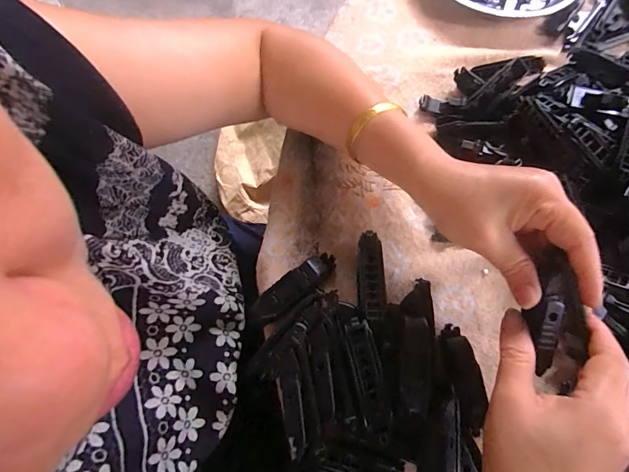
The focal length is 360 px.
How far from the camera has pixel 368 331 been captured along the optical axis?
0.249 m

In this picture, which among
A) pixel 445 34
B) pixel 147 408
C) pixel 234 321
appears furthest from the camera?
pixel 445 34

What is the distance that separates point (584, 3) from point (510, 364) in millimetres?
420

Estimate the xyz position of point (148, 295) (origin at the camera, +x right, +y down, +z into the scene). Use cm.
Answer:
(-11.9, 4.3, 27.6)

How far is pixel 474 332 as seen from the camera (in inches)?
11.19

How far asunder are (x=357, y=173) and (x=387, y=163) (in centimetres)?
8.2

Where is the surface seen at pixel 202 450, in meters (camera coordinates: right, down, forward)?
(-0.086, 0.167, 0.293)

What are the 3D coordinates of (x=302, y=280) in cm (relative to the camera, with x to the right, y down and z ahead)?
(-0.9, 3.5, 28.9)

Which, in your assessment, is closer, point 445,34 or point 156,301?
point 156,301

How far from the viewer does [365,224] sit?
322mm

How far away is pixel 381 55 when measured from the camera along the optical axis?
1.220ft

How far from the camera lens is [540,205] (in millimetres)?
190

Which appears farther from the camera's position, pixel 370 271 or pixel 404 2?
pixel 404 2

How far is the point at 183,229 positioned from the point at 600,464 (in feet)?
1.050

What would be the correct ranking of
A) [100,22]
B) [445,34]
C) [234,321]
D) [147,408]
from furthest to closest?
[445,34]
[234,321]
[147,408]
[100,22]

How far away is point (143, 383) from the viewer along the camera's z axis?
0.287 m

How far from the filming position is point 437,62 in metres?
0.361

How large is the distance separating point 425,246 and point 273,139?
73.7 centimetres

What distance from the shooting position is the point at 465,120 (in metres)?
0.323

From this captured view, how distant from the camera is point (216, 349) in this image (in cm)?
31.2

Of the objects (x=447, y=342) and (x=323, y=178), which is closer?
(x=447, y=342)

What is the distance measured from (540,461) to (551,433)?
0.048 feet

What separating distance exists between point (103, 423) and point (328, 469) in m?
0.154
